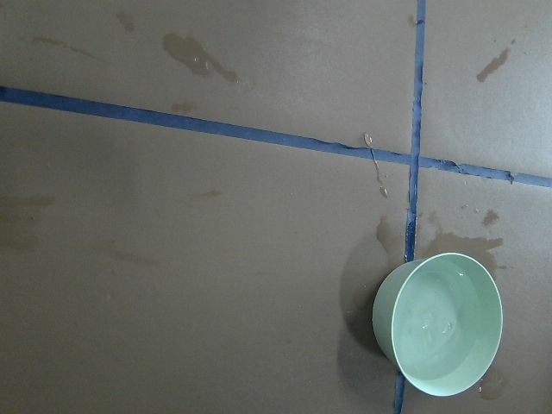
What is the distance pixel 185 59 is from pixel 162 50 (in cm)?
1.8

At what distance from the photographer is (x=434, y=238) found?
0.39 m

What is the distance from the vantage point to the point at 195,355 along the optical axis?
0.31m

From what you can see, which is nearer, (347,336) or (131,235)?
(131,235)

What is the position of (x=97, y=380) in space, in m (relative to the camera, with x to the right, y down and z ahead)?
(-0.127, 0.121, 0.283)

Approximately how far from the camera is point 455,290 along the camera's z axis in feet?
1.24

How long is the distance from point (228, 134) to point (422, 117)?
19.3cm

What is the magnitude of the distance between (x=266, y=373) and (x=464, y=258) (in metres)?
0.19

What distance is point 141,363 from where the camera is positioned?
0.29 m

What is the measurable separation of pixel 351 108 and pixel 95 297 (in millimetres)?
260

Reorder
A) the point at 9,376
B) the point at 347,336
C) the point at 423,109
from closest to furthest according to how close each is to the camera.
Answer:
the point at 9,376 < the point at 347,336 < the point at 423,109

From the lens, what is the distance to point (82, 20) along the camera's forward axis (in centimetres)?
28.6

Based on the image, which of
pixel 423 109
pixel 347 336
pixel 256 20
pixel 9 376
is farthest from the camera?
pixel 423 109

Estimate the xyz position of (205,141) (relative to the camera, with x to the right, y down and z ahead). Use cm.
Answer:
(-5.5, -5.4, 31.4)

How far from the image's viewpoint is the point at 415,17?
38.7cm

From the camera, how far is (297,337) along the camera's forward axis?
336 mm

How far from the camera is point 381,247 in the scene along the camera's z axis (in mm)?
368

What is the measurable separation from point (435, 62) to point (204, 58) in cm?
22.9

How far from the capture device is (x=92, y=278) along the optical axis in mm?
284

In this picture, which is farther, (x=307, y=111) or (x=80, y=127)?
(x=307, y=111)

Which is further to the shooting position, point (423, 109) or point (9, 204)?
point (423, 109)

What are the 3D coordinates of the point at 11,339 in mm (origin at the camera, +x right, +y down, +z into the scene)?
(-176, 87, 266)

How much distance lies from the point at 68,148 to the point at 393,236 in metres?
0.28
